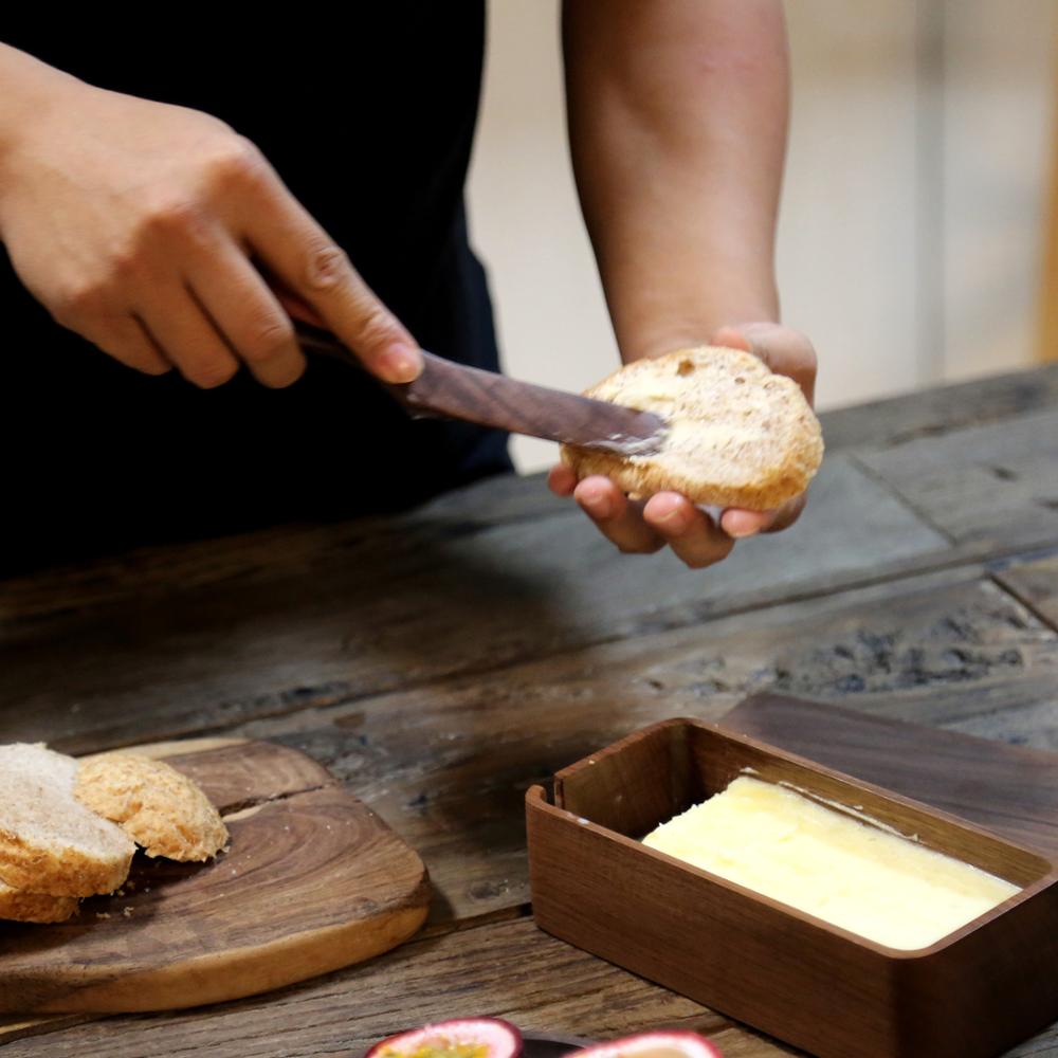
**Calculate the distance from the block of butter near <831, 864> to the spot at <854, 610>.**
Between the block of butter near <831, 864> and the spot at <854, 610>, the distance is 24.2 cm.

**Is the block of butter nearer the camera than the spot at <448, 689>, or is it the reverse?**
Weighing the block of butter against the spot at <448, 689> for camera distance, the nearer is the block of butter.

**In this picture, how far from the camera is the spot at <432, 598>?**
From where the picture was taken, the spot at <432, 598> is about 97.4 cm away.

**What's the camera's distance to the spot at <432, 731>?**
The spot at <432, 731> has a depth from the camera of 85.8 cm.

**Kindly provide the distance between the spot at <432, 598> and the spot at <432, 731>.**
The Euclidean distance from the spot at <432, 598> to the spot at <432, 731> measures 12.6 cm.

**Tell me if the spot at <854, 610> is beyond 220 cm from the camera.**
No.

